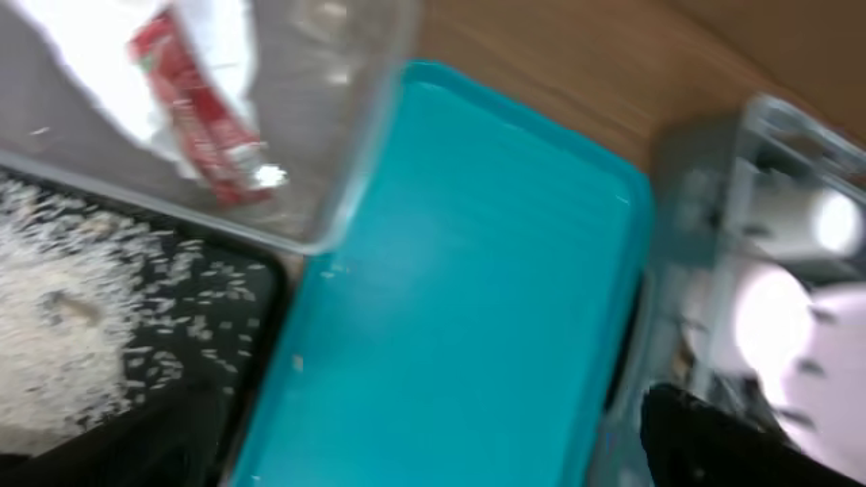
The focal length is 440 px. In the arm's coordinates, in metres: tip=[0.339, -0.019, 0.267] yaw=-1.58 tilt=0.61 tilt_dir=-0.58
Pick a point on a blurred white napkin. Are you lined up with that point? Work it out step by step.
Blurred white napkin: at (233, 43)
Spot straight below the gripper: (314, 300)
Offset right in the image ≈ -0.063 m
Offset up in the image ≈ 0.188 m
Image right, in the arm's axes = (cos(yaw), sin(yaw)) = (cos(-1.58), sin(-1.58)) = (-0.009, -1.000)
Image up, in the arm's axes = (-sin(yaw), cos(yaw)) = (1.000, -0.009)
Move = offset right × image right + offset up × image up = -0.063 × (-0.009, -1.000) + 0.188 × (1.000, -0.009) = (0.189, 0.061) m
Goal = tip + move = (0.339, -0.019) + (0.189, 0.061) = (0.528, 0.042) m
Distance to move = √(0.189² + 0.061²) = 0.199 m
Lined up (within 0.02 m)? 0.199 ≥ 0.02, so no
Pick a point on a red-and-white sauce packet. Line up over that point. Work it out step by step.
Red-and-white sauce packet: at (196, 115)
Spot straight below the gripper: (314, 300)
Offset right in the image ≈ -0.081 m
Offset up in the image ≈ 0.124 m
Image right, in the arm's axes = (cos(yaw), sin(yaw)) = (cos(-1.58), sin(-1.58)) = (-0.009, -1.000)
Image up, in the arm's axes = (-sin(yaw), cos(yaw)) = (1.000, -0.009)
Move = offset right × image right + offset up × image up = -0.081 × (-0.009, -1.000) + 0.124 × (1.000, -0.009) = (0.125, 0.080) m
Goal = tip + move = (0.339, -0.019) + (0.125, 0.080) = (0.464, 0.061) m
Distance to move = √(0.125² + 0.080²) = 0.148 m
Already lined up (within 0.02 m)? 0.148 ≥ 0.02, so no
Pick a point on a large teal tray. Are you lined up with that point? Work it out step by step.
Large teal tray: at (460, 298)
Spot straight below the gripper: (314, 300)
Offset right in the image ≈ 0.125 m
Offset up in the image ≈ -0.001 m
Image right, in the arm's axes = (cos(yaw), sin(yaw)) = (cos(-1.58), sin(-1.58)) = (-0.009, -1.000)
Image up, in the arm's axes = (-sin(yaw), cos(yaw)) = (1.000, -0.009)
Move = offset right × image right + offset up × image up = 0.125 × (-0.009, -1.000) + (-0.001) × (1.000, -0.009) = (-0.002, -0.125) m
Goal = tip + move = (0.339, -0.019) + (-0.002, -0.125) = (0.337, -0.144) m
Distance to move = √((-0.002)² + (-0.125)²) = 0.125 m
Lined up (within 0.02 m)? 0.125 ≥ 0.02, so no
